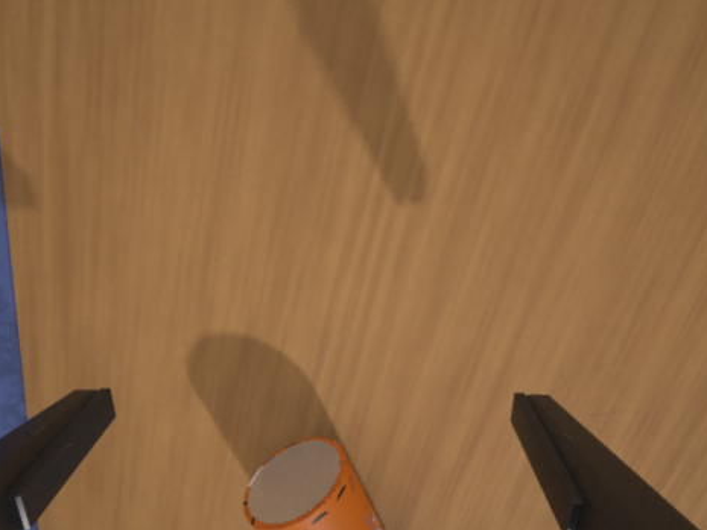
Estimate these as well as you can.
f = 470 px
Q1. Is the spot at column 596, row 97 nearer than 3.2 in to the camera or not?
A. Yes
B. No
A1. B. No

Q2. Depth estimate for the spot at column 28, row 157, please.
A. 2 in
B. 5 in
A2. B. 5 in

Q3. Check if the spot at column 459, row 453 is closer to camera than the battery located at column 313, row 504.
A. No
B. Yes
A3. A. No

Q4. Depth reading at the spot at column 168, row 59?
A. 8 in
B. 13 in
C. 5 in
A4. C. 5 in

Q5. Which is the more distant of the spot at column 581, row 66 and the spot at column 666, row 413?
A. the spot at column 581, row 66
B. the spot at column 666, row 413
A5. B. the spot at column 666, row 413

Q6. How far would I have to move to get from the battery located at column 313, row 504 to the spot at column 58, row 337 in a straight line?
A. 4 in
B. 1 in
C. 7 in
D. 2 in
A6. A. 4 in

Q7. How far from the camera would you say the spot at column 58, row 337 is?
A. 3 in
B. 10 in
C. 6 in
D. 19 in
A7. C. 6 in

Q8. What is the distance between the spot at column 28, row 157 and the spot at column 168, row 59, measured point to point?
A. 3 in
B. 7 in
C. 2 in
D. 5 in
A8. C. 2 in

